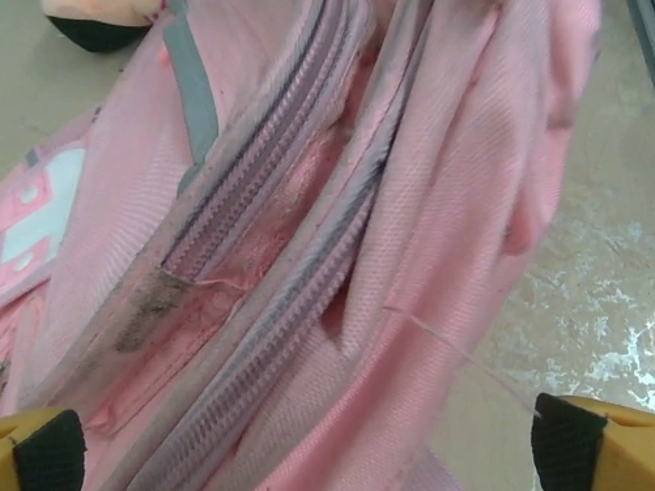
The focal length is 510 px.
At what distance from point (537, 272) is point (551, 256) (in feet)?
0.045

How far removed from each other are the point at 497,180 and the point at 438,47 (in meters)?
0.029

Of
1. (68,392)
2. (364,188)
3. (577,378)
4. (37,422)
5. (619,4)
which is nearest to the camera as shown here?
(37,422)

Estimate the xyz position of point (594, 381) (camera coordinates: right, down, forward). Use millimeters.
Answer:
(136, 70, 267)

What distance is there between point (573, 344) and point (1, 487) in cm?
27.4

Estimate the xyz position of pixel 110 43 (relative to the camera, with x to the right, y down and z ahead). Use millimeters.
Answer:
(-219, -204, 497)

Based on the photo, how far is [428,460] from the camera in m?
0.260

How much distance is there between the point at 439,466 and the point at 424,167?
204 mm

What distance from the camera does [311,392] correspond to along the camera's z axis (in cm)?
10.5

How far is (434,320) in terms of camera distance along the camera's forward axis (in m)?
0.108

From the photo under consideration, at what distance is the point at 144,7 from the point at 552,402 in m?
0.494

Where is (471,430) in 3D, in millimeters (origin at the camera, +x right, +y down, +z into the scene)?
(73, 94, 264)

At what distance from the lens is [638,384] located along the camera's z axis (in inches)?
10.35

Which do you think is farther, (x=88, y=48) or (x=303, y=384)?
(x=88, y=48)

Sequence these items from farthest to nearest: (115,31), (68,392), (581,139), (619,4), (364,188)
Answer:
(115,31) → (619,4) → (581,139) → (68,392) → (364,188)

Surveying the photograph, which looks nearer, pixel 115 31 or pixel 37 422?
pixel 37 422

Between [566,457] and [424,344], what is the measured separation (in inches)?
1.28

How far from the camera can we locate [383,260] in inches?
4.01

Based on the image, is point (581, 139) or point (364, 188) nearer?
point (364, 188)

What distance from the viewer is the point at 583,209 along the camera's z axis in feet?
1.052

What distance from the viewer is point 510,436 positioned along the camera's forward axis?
0.260 meters

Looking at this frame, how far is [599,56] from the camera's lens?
0.386 meters

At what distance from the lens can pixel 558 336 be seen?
282 millimetres
